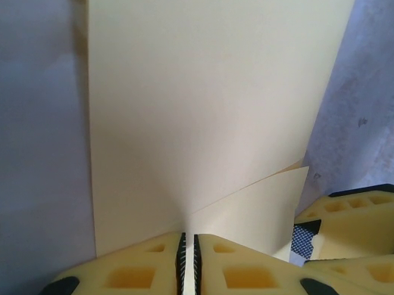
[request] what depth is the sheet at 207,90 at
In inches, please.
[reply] 3 in.
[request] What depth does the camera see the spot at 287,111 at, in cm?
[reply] 11 cm.
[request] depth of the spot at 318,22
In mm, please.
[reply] 105 mm.
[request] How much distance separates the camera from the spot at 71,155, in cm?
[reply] 6 cm.
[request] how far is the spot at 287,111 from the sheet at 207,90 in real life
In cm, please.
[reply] 5 cm.
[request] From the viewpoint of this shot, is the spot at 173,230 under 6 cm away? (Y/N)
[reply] N.
